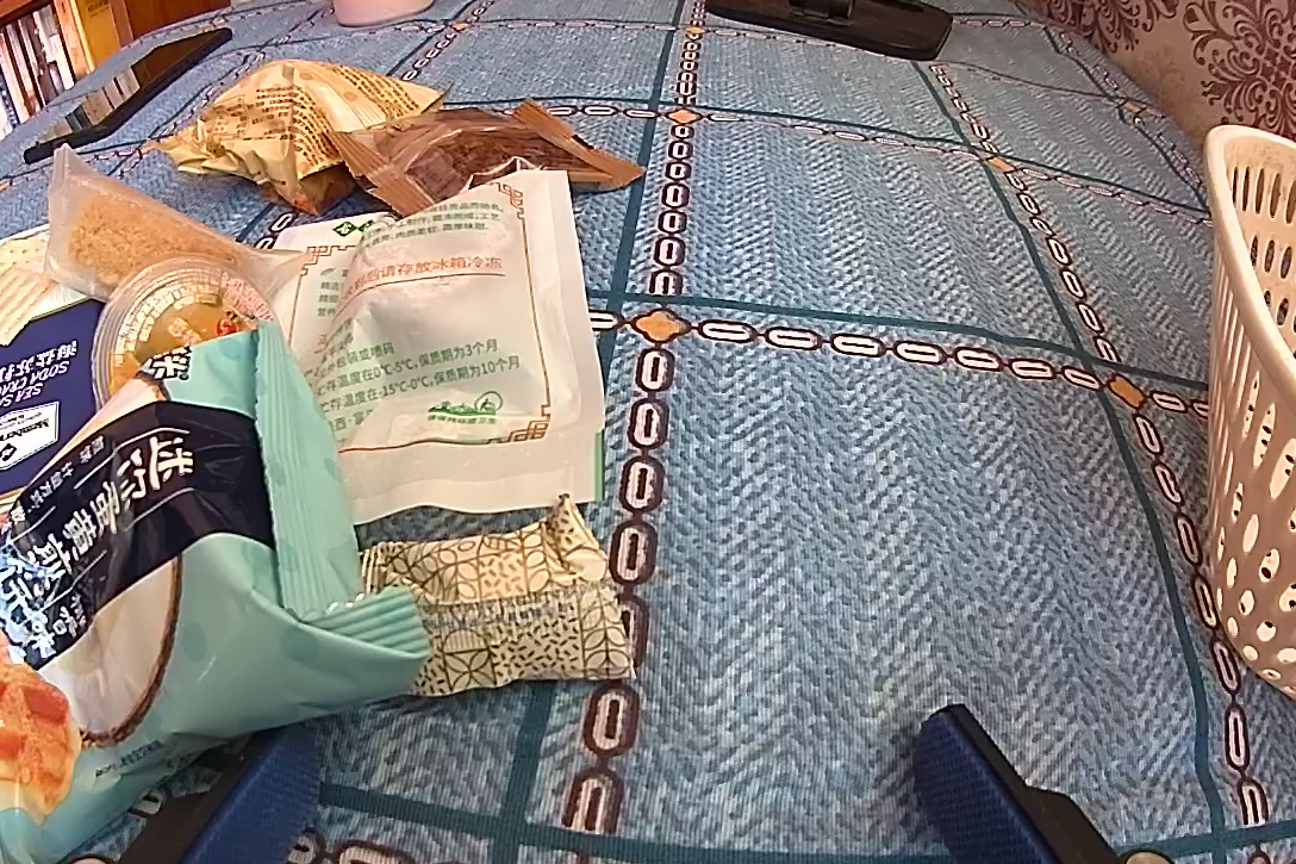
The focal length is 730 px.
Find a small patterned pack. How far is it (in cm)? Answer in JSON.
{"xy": [515, 613], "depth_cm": 10.8}
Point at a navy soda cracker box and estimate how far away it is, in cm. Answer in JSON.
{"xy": [8, 428], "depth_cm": 13.0}
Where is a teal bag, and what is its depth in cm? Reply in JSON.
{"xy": [144, 558], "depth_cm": 8.6}
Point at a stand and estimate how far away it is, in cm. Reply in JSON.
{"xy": [827, 12], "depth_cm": 32.3}
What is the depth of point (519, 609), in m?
0.108
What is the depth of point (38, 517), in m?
0.089
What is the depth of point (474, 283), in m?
0.147
